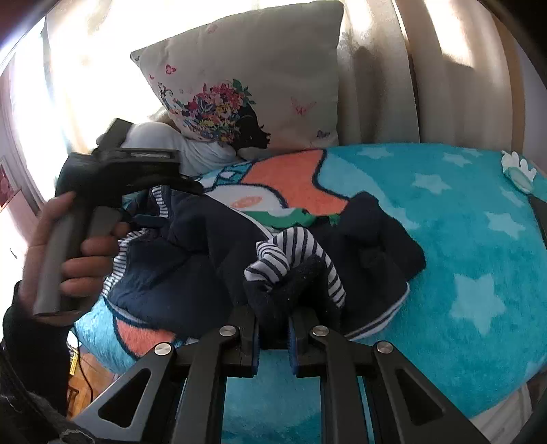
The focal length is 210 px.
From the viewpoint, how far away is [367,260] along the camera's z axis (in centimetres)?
13.0

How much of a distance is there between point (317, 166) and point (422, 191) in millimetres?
162

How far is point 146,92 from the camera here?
0.376 metres

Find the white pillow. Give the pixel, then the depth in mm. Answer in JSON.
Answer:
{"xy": [200, 156], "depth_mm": 394}

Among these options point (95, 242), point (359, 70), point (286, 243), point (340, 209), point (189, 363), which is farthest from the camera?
point (359, 70)

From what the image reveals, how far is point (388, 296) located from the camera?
111 millimetres

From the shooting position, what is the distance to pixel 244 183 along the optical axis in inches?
12.94

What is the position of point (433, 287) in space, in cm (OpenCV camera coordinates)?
(12.3, 3.9, 11.9)

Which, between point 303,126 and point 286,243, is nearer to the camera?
point 286,243

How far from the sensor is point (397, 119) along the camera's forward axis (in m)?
0.289

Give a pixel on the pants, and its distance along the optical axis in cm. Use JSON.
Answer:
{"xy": [191, 260], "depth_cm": 21.3}

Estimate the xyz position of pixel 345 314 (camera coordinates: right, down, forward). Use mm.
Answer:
(46, 48, 116)

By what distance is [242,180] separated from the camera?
339 mm

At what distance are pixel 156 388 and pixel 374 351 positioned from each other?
3.04 inches

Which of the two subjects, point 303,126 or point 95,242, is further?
point 303,126

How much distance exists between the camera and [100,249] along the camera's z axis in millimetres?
137

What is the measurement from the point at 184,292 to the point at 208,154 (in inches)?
11.96

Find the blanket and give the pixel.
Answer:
[479, 246]

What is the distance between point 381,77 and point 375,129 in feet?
0.358

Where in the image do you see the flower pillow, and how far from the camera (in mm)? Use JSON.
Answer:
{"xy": [246, 89], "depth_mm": 257}

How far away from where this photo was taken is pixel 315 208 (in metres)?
0.234
